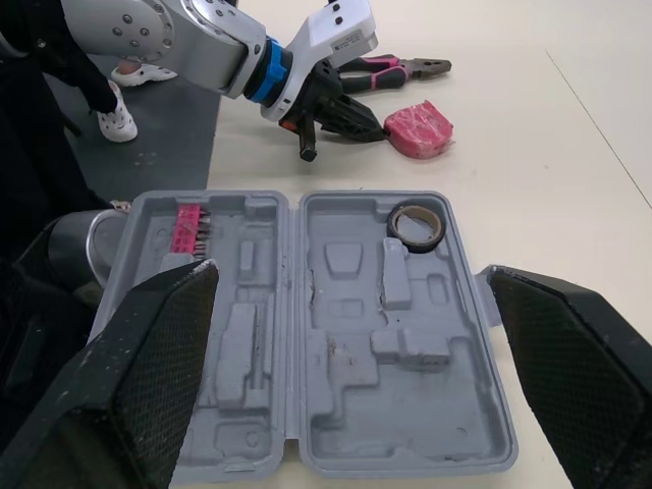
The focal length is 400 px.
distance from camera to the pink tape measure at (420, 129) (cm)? 36.5
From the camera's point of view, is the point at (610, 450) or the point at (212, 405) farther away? point at (212, 405)
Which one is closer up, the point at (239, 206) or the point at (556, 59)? point at (239, 206)
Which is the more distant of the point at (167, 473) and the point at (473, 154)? point at (473, 154)
